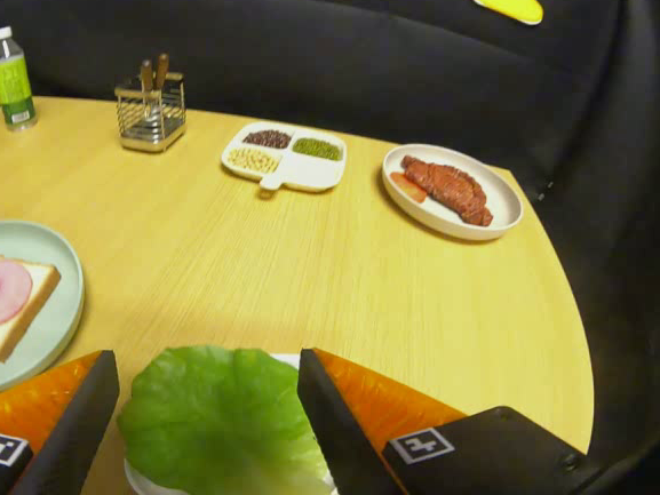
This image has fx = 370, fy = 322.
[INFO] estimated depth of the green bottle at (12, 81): 38 cm
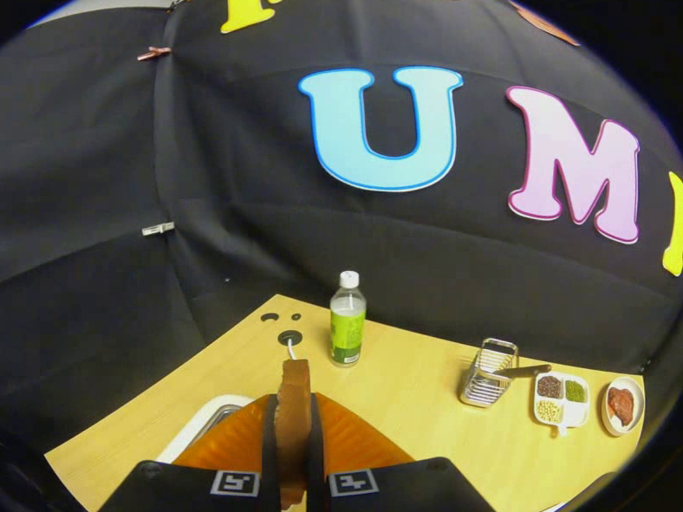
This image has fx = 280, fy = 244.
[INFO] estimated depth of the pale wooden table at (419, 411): 41 cm
